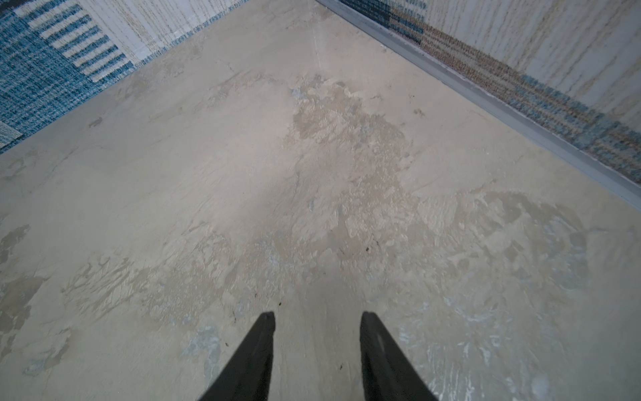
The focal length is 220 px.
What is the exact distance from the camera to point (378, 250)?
0.589 ft

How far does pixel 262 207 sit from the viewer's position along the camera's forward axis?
0.711 feet

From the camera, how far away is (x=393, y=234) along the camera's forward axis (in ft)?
0.597

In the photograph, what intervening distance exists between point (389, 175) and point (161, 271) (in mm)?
228

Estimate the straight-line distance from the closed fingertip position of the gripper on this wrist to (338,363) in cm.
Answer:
8.1

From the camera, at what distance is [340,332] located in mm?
161

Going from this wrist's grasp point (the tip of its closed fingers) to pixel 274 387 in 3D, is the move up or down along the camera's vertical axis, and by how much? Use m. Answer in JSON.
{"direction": "down", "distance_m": 0.071}

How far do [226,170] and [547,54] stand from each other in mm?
332

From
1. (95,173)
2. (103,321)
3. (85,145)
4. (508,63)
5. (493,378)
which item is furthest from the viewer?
(85,145)

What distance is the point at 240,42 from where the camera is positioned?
1.139ft

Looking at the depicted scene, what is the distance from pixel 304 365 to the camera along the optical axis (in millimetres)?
158

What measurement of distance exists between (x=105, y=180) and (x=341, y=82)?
1.018ft

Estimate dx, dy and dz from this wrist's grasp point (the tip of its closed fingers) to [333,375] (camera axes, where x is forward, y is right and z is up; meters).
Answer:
(0.057, 0.011, -0.060)

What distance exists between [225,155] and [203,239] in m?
0.090

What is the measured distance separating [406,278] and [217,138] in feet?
0.802

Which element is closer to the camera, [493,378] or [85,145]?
[493,378]

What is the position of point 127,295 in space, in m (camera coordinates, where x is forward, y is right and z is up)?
(0.208, -0.176, -0.083)

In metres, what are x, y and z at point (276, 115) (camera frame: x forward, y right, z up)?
(0.265, -0.048, 0.092)

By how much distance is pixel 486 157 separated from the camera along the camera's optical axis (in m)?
0.192

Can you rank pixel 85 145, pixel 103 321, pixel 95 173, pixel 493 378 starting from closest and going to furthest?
pixel 493 378, pixel 103 321, pixel 95 173, pixel 85 145

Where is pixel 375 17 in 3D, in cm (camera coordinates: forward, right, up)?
(36.9, 9.5, 27.7)

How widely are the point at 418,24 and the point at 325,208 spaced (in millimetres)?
285

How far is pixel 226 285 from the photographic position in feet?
0.631

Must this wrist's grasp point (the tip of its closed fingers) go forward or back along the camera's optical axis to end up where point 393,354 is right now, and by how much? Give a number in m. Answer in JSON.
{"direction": "back", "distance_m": 0.025}

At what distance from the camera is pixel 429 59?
316mm

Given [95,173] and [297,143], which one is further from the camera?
[95,173]
